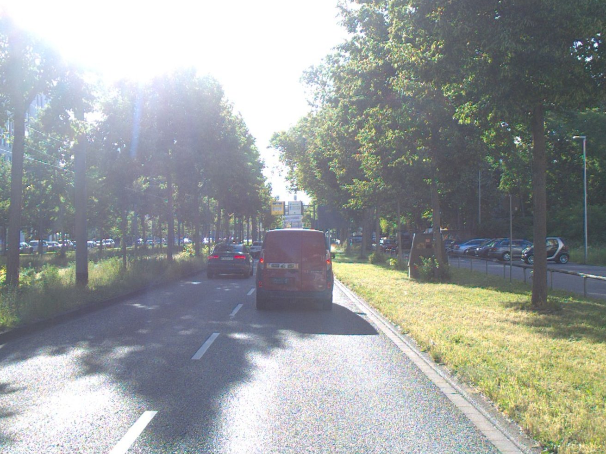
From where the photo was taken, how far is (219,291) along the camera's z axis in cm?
2350

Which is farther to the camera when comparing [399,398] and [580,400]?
[399,398]

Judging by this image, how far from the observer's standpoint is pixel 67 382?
820cm

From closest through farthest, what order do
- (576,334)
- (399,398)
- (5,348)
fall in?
(399,398)
(5,348)
(576,334)

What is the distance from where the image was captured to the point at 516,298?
18.5 m

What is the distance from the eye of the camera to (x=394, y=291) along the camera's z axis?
22.1m

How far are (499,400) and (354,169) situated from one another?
3678 centimetres

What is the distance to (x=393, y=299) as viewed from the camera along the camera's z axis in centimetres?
1889

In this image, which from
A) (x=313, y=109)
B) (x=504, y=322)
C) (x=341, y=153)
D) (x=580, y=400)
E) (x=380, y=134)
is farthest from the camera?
(x=313, y=109)

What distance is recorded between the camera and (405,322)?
13594mm

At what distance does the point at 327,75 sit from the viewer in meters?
25.5

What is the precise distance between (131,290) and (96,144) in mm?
6872

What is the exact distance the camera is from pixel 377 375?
8.80 metres

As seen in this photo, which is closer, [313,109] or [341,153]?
[341,153]

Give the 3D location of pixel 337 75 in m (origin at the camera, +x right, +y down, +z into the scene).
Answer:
(1.18, -4.92, 25.42)

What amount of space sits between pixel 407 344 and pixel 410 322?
2062 millimetres

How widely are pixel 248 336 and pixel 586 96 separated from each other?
7300 millimetres

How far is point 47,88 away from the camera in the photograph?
15.8 m

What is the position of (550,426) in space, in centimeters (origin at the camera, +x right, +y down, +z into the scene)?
(197, 152, 590)

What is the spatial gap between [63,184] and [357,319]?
138ft

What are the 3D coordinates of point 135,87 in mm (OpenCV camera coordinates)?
(-7207, -5741, 32338)

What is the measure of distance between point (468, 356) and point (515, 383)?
5.19 feet

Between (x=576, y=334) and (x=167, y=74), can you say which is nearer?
(x=576, y=334)
